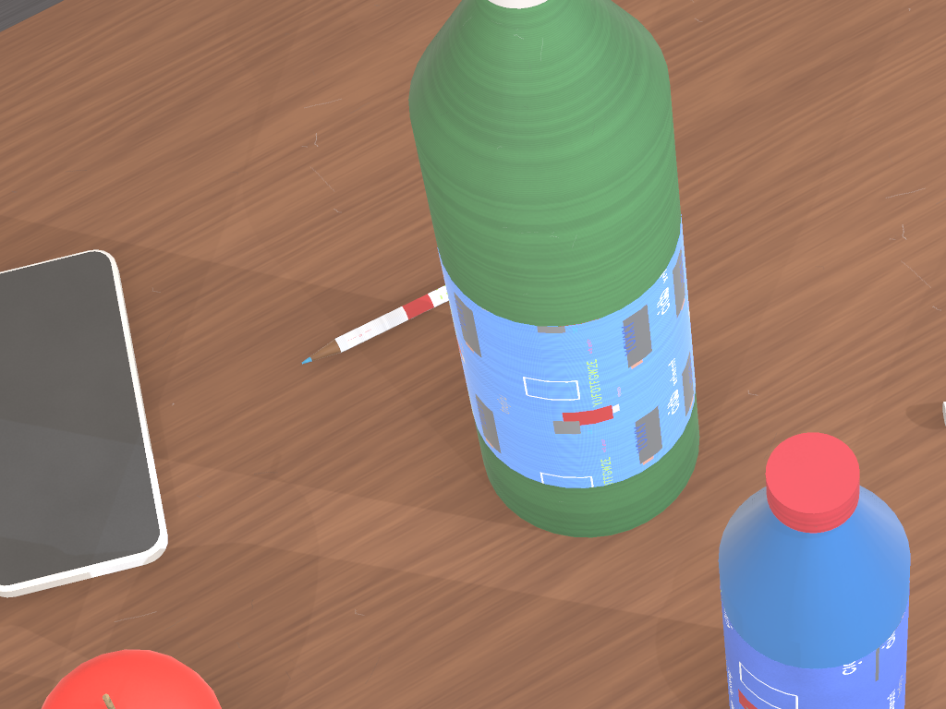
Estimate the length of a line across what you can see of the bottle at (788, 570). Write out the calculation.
True span ≈ 6.3 cm
Edges: (719, 570), (909, 570)
Span in the image = 909 - 719 = 190 px
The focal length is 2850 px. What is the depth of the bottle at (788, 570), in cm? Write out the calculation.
Distance from the camera = focal length × true span / span in the image = 2850 × 6.3 / 190 = 94.5 cm
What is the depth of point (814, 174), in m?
1.21
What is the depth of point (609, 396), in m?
1.04
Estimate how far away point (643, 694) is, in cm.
108.7
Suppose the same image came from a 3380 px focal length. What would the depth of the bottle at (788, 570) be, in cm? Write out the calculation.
Distance from the camera = focal length × true span / span in the image = 3380 × 6.3 / 190 = 112.1 cm
